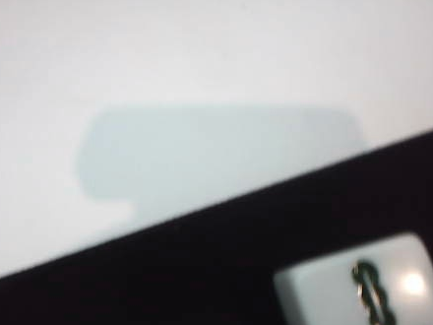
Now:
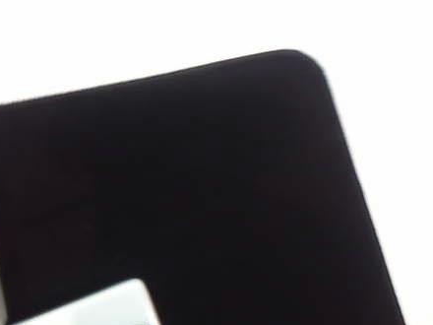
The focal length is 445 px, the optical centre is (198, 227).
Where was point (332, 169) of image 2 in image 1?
out of view
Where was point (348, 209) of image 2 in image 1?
out of view
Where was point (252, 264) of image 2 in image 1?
out of view
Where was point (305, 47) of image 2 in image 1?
out of view
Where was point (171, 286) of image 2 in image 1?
out of view
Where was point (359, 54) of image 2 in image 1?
out of view
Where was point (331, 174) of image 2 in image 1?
out of view
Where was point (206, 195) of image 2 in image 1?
out of view
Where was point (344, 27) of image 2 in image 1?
out of view
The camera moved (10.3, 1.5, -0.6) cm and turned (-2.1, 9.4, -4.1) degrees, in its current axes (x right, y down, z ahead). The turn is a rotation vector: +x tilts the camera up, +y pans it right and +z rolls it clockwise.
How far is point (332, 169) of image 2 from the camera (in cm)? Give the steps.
Match in image 1: out of view, so can't triangulate
Depth by eye ≈ 17.7 cm
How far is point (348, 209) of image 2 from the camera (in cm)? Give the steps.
Match in image 1: out of view, so can't triangulate
Depth by eye ≈ 17.6 cm
